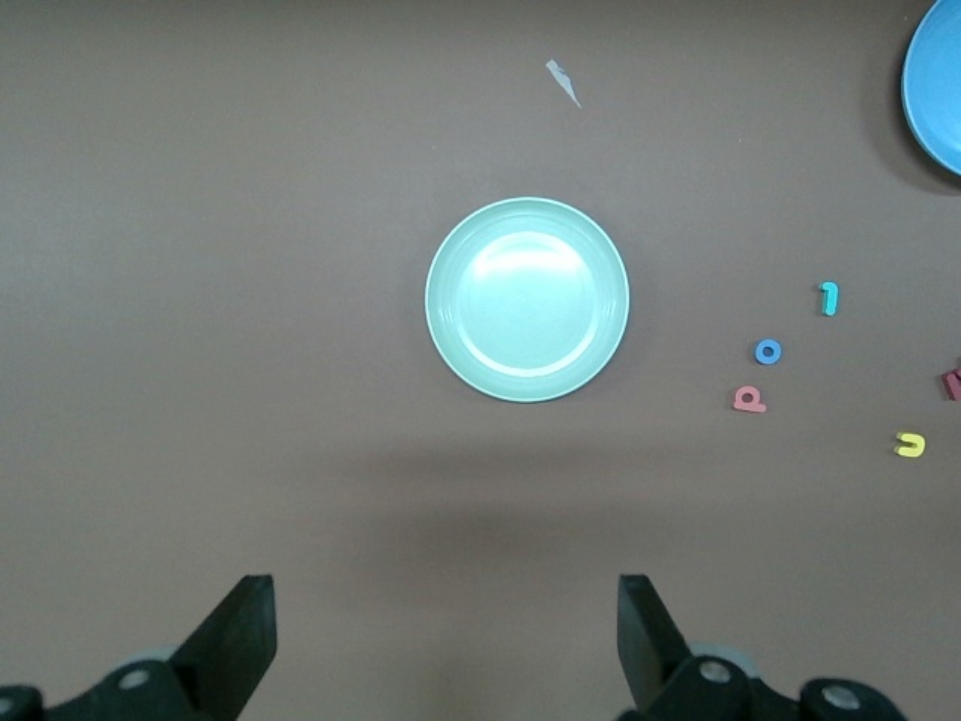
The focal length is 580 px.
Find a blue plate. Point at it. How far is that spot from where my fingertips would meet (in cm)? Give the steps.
Where the fingertips would meet: at (448, 587), depth ≈ 16.4 cm
Blue plate: at (526, 299), depth ≈ 58.1 cm
Forward = object depth − fingertip depth = 58.1 − 16.4 = 41.7 cm
Right of the fingertips ≈ 5.1 cm
Down from the fingertips ≈ -12.9 cm
Distance = √(forward² + right² + down²) = √(41.7² + 5.1² + (-12.9)²) = 43.9 cm
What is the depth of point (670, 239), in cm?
57.5
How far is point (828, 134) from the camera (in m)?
0.558
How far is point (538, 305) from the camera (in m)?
0.581
